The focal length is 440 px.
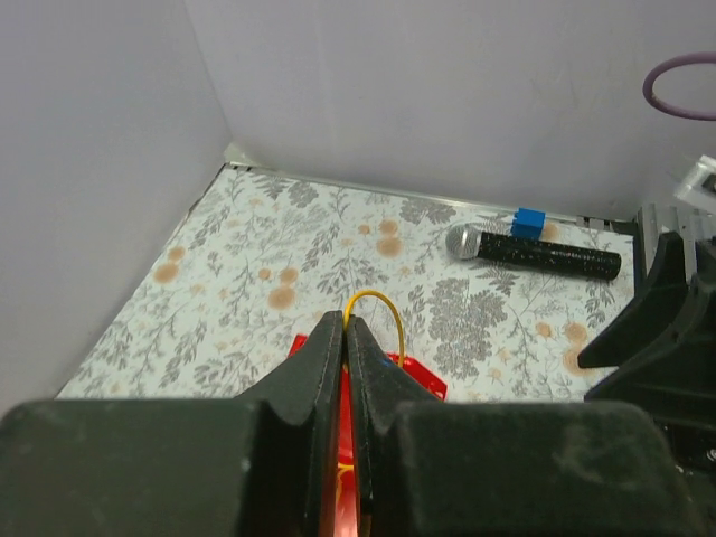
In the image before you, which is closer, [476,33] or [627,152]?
[476,33]

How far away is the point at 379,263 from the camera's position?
2.175 feet

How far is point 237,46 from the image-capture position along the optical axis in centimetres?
69.9

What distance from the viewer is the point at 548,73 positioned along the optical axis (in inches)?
21.90

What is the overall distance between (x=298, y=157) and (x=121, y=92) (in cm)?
32.2

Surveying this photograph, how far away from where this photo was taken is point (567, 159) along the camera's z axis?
2.109ft

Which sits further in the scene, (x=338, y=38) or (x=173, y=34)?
(x=173, y=34)

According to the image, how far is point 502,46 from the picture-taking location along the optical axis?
0.55 m

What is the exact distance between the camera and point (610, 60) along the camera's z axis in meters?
0.52

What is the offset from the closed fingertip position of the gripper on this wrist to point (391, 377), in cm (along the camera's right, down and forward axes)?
(1.0, 0.4, -5.9)

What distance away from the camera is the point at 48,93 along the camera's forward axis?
0.50 m

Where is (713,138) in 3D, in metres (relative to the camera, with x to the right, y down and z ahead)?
(0.469, -0.173, 0.559)

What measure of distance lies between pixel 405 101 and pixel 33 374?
62.6 cm

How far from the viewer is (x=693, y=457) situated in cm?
45.7

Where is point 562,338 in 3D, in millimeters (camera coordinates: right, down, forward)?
(273, 85, 560)

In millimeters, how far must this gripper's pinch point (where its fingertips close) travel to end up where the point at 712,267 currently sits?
241

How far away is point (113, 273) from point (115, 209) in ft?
0.31

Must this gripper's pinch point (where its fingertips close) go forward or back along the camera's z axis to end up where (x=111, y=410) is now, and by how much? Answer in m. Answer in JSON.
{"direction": "back", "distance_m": 0.116}

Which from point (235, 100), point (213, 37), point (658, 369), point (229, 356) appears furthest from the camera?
point (235, 100)

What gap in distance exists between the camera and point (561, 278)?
61.5 cm

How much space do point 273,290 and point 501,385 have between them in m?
0.34

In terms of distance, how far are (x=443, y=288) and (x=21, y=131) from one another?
1.790 ft

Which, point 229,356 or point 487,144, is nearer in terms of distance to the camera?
point 229,356

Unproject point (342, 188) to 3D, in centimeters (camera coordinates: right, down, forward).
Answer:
(-1.1, -14.8, 77.4)

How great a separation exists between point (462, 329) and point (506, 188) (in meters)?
0.27

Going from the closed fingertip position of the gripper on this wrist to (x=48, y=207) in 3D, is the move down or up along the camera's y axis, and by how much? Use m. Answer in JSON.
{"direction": "up", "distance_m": 0.096}

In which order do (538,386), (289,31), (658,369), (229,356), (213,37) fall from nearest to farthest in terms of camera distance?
(658,369), (538,386), (229,356), (289,31), (213,37)
